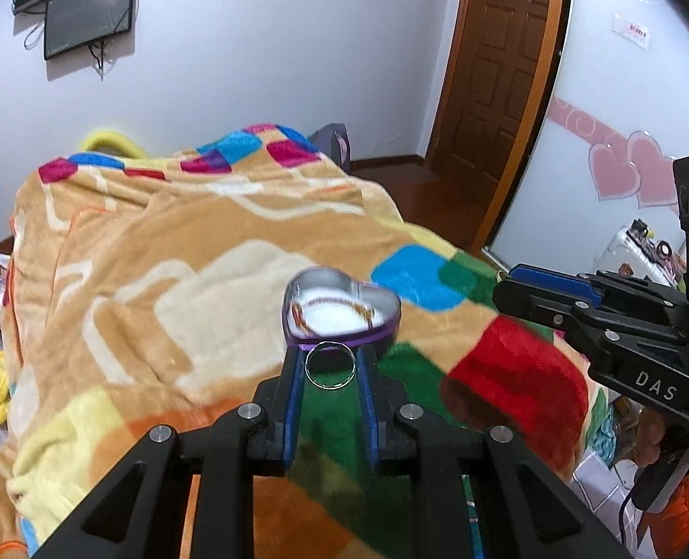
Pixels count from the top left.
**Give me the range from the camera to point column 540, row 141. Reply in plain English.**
Roughly 87.1 cm.

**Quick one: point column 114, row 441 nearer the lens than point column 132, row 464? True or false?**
false

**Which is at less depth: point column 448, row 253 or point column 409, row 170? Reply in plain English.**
Should be point column 448, row 253.

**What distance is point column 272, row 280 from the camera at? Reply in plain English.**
30.2 cm or so.

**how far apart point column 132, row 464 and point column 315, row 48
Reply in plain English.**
About 165.9 cm, straight-line.

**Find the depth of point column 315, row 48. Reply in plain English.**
Roughly 116.8 cm from the viewpoint.

